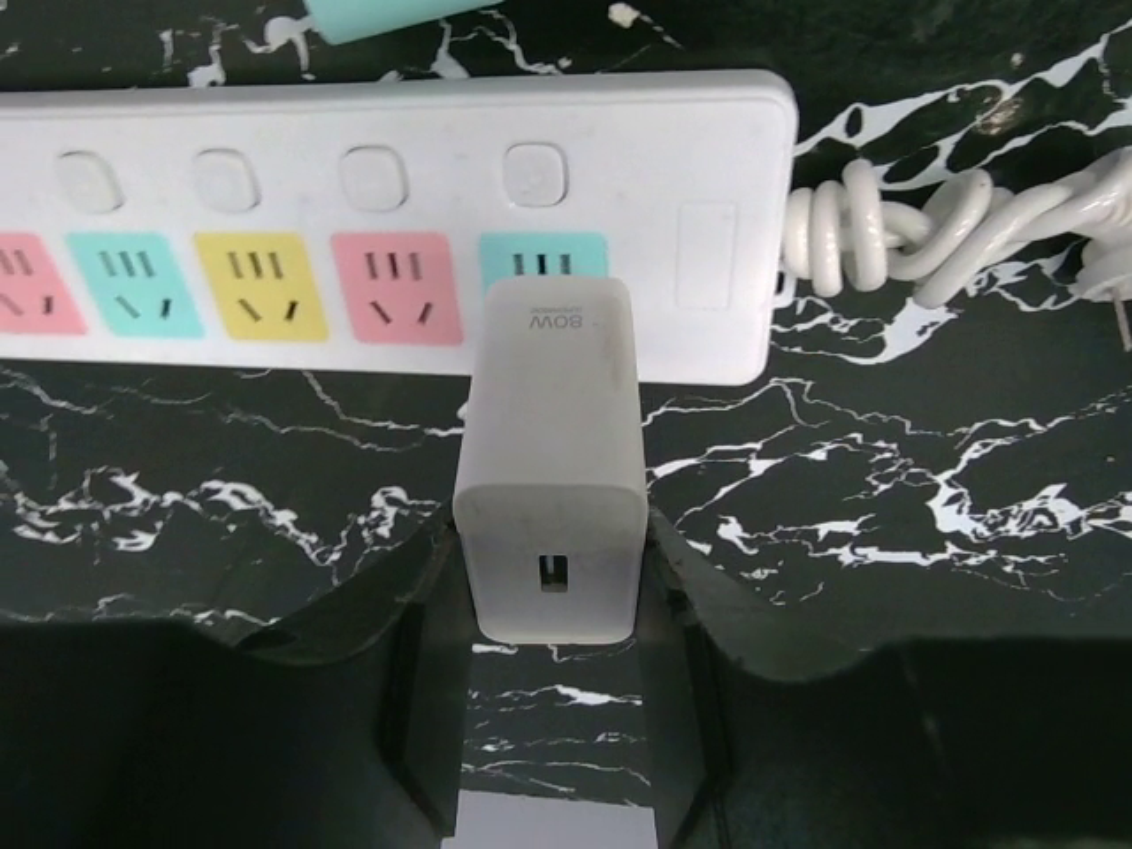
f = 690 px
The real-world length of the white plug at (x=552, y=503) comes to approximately 7.3 cm.
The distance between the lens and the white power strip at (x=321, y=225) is 18.5 cm.
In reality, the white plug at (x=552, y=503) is 2.9 cm wide.
